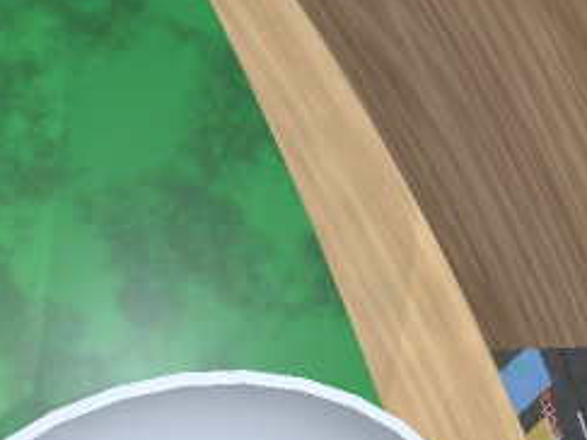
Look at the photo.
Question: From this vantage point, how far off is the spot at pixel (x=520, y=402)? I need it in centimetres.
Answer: roughly 103 cm

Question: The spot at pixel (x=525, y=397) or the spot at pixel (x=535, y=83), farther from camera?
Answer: the spot at pixel (x=525, y=397)

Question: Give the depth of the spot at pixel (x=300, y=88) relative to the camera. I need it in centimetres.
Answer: roughly 24 cm

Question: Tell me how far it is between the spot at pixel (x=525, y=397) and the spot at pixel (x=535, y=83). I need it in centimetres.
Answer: roughly 58 cm

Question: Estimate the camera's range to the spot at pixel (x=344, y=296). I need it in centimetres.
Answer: roughly 23 cm

